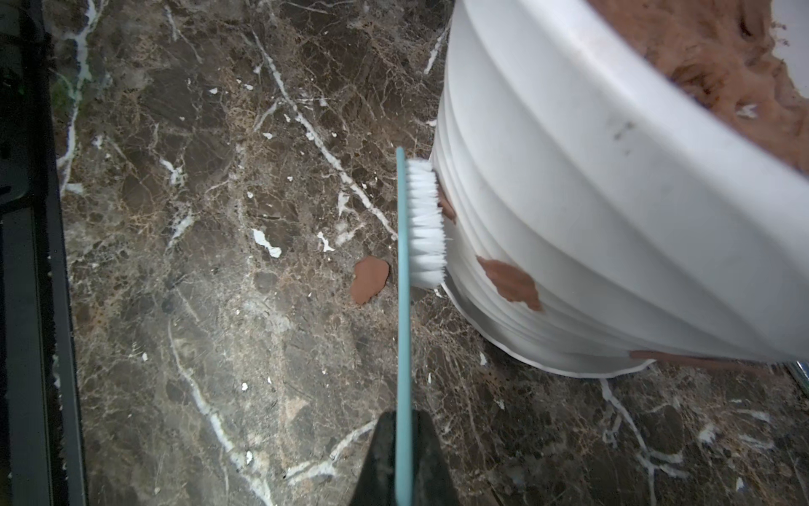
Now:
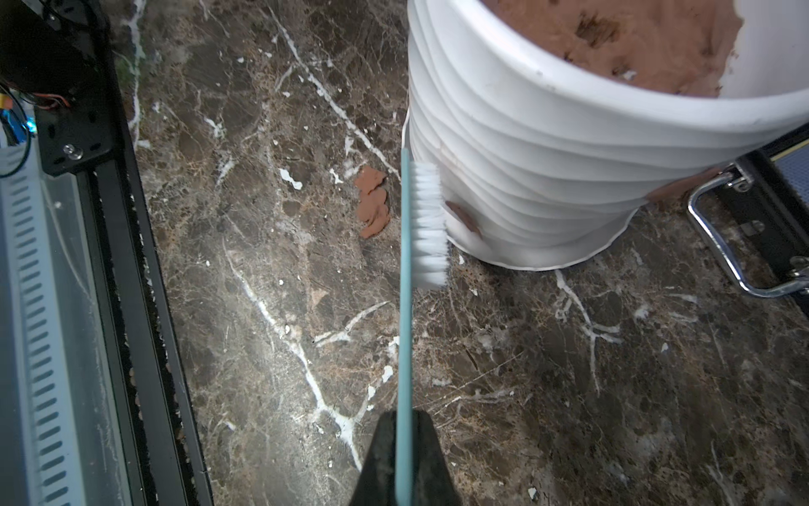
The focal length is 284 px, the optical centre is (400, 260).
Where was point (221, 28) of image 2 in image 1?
[192, 51]
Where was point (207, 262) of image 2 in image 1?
[144, 355]
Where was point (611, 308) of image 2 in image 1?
[669, 428]
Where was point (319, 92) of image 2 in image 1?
[308, 136]
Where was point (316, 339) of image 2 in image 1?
[289, 473]
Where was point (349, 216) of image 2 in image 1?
[340, 296]
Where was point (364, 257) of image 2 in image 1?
[358, 352]
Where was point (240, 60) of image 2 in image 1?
[213, 90]
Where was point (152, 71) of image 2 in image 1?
[98, 97]
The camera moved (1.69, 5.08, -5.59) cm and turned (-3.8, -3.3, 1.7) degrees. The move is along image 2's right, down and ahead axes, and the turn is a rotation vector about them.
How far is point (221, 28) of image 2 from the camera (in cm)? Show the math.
Match in image 1: (192, 51)
Lens distortion: small, but non-square pixels can throw off triangulation
Depth by eye ≈ 32.1 cm
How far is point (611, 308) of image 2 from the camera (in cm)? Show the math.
Match in image 1: (669, 428)
Lens distortion: small, but non-square pixels can throw off triangulation
Depth by eye ≈ 24.7 cm
